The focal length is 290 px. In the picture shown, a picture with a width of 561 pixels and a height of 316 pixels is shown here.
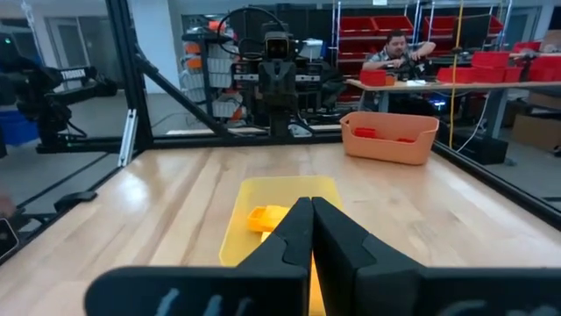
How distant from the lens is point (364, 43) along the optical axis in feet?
13.415

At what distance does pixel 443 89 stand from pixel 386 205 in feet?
7.929

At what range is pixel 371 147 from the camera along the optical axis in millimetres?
612

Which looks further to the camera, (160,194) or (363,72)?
(363,72)

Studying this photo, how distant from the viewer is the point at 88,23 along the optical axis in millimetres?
3994

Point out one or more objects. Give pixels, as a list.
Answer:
- yellow bin [238, 220]

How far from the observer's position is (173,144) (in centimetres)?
73.8

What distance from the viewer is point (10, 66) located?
0.559 meters

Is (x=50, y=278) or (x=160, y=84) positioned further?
(x=160, y=84)

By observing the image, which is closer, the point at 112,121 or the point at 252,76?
the point at 252,76

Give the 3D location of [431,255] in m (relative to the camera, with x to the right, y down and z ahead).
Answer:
(0.179, 0.114, 0.334)

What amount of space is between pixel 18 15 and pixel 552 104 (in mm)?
6217

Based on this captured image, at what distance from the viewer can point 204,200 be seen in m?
0.473

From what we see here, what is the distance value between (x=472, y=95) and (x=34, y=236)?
11.768 feet

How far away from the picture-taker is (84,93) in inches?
29.63

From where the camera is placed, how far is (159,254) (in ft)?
1.140

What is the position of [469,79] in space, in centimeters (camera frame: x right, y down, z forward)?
(164.2, -70.2, 244.4)

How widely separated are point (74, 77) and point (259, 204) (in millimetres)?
694
